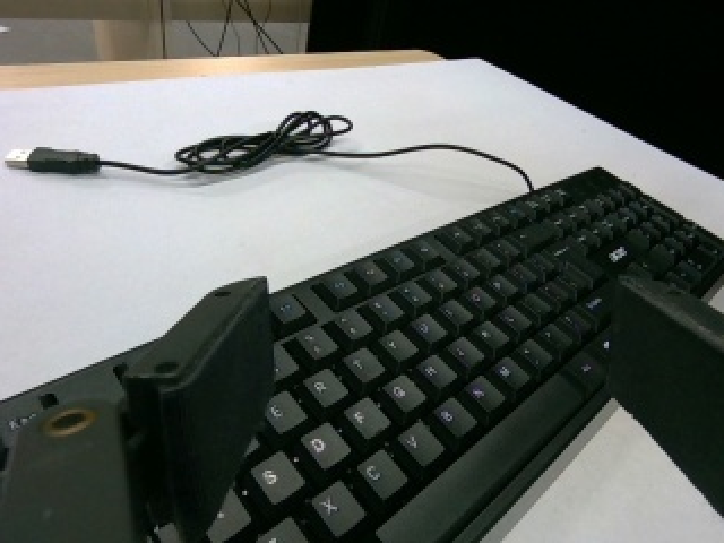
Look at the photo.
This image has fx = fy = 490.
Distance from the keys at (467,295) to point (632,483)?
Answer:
0.108 m
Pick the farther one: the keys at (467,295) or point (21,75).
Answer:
point (21,75)
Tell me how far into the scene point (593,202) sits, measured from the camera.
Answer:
0.344 m
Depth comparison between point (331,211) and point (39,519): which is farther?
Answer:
point (331,211)
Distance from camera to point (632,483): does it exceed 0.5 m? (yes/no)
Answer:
no
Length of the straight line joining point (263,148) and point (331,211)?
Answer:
0.068 m
